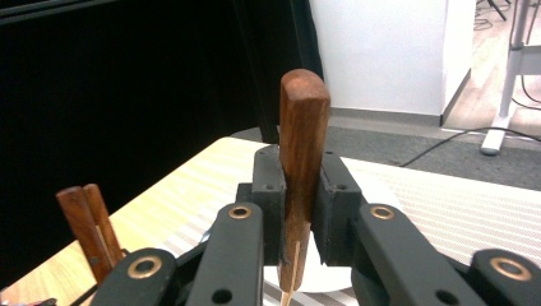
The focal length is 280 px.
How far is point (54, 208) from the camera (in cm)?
104.6
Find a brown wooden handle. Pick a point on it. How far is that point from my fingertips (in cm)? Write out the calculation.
Where the fingertips would meet: pixel (291, 168), depth ≈ 11.2 cm
Brown wooden handle: pixel (70, 196), depth ≈ 21.3 cm
Ahead = object depth − fingertip depth = 21.3 − 11.2 = 10.1 cm
Right of the fingertips ≈ -16.3 cm
Down from the fingertips ≈ 2.8 cm
Total distance = √(ahead² + right² + down²) = √(10.1² + (-16.3)² + 2.8²) = 19.4 cm
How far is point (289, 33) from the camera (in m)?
1.405
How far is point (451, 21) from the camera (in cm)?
145.8
